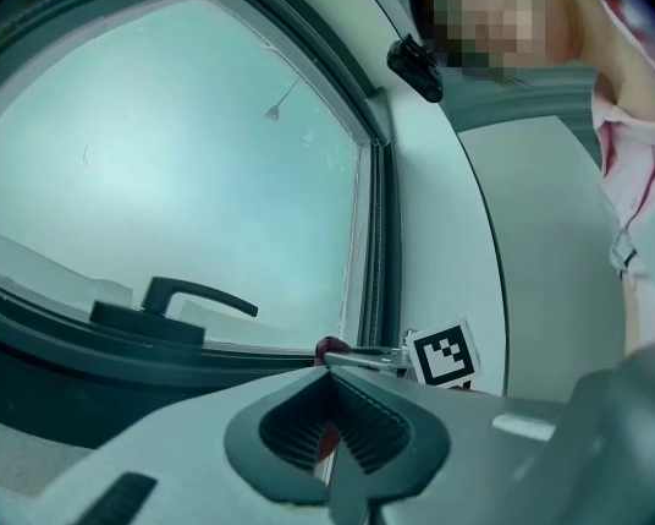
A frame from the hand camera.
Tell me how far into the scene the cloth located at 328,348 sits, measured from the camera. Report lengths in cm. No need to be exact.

24 centimeters from the camera.

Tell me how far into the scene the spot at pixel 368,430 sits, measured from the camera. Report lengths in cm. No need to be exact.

7 centimeters from the camera.

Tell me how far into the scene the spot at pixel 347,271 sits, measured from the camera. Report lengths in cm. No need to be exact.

49 centimeters from the camera.

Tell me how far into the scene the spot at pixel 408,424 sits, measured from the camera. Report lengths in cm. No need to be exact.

5 centimeters from the camera.

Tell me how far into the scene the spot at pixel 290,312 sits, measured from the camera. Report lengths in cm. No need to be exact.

33 centimeters from the camera.

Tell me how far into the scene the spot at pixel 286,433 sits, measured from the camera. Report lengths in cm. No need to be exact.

6 centimeters from the camera.

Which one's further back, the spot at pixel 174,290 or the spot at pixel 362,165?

The spot at pixel 362,165 lies farther out.

